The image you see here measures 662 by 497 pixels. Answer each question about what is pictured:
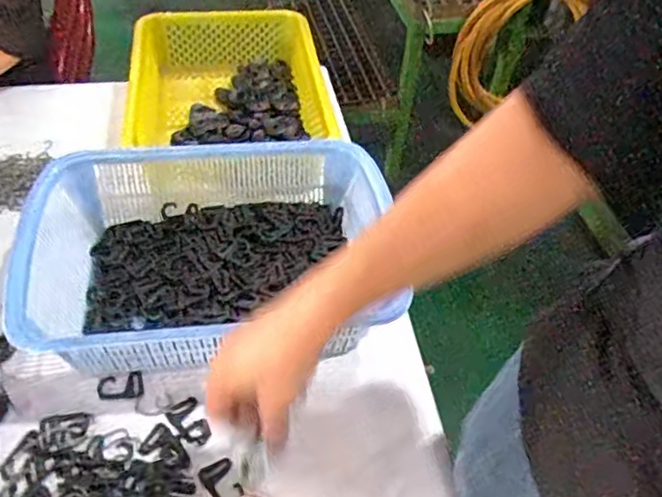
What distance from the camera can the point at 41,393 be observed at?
566 millimetres

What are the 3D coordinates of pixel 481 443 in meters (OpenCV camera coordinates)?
(0.110, 0.142, 0.447)

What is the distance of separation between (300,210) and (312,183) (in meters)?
0.035

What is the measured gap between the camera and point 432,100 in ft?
5.024

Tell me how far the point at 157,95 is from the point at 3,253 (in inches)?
14.85

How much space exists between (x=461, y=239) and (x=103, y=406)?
0.374 meters

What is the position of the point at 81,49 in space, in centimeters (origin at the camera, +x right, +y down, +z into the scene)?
(-52.3, -41.9, 125.1)

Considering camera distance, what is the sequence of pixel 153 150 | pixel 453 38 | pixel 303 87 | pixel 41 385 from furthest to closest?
pixel 453 38 > pixel 303 87 > pixel 153 150 > pixel 41 385

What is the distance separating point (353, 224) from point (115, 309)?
274 mm

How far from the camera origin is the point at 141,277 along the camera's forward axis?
2.121 feet

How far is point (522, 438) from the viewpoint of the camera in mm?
390

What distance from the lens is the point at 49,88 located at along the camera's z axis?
89.0cm

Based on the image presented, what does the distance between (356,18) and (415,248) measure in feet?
4.532

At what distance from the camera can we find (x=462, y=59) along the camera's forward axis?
142.9 centimetres

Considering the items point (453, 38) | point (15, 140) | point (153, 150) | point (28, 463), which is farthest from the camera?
point (453, 38)

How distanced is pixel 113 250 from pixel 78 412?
0.622 feet

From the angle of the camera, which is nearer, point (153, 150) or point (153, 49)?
point (153, 150)

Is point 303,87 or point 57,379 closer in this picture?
point 57,379

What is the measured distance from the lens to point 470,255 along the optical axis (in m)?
0.388

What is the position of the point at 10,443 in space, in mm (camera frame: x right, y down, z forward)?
(-282, 172, 528)

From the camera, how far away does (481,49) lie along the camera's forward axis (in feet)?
4.699

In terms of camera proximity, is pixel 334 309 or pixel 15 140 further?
pixel 15 140

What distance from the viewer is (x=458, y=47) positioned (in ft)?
4.607
